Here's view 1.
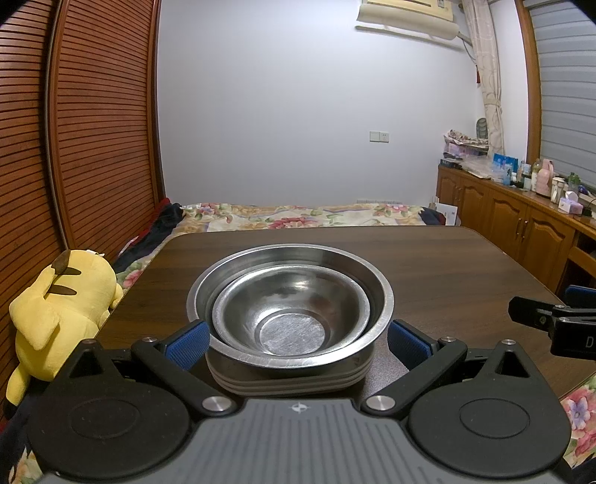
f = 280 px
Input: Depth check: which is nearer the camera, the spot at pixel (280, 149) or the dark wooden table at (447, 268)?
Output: Should be the dark wooden table at (447, 268).
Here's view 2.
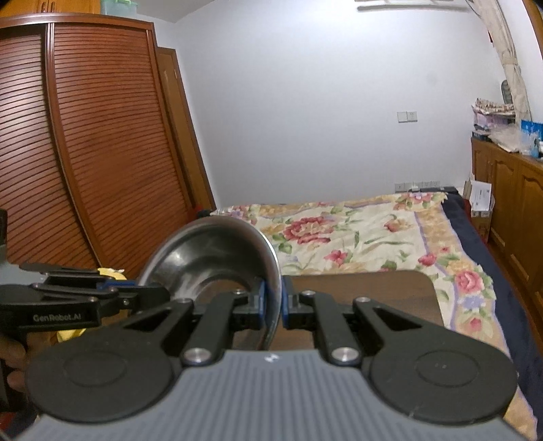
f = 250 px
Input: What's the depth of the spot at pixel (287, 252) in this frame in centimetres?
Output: It's 109.4 centimetres away.
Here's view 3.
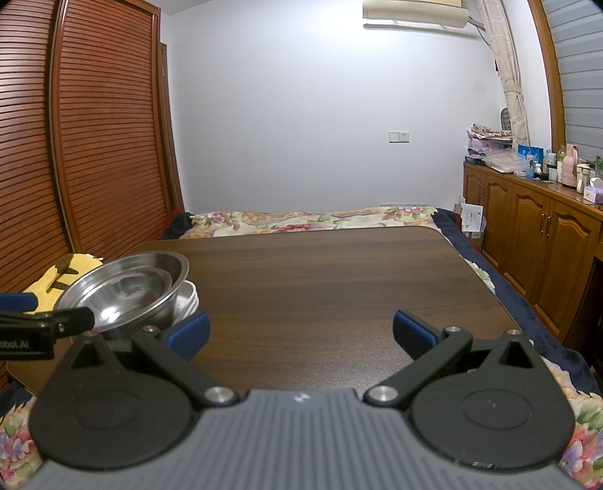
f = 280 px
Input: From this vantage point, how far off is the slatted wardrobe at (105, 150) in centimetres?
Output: Roughly 91.8 centimetres from the viewpoint.
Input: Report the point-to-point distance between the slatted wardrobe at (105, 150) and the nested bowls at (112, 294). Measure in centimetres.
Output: About 98.9 centimetres, straight-line.
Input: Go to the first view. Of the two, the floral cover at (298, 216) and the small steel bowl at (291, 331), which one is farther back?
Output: Looks like the floral cover.
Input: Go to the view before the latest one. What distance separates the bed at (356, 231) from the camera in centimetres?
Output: Looks like 112.1 centimetres.
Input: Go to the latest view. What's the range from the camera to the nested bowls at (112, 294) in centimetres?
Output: Roughly 29.2 centimetres.
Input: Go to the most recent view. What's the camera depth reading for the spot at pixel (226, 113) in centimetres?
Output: Approximately 212.5 centimetres.
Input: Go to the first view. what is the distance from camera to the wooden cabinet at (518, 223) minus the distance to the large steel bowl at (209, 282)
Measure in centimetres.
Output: Depth difference is 100.4 centimetres.
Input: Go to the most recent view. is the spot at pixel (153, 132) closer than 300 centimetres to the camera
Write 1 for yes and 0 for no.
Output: 1
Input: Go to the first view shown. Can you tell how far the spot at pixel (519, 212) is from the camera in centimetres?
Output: Somewhere near 124.3 centimetres.
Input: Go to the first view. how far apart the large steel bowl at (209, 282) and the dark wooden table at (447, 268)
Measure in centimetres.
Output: My estimate is 36.6 centimetres.
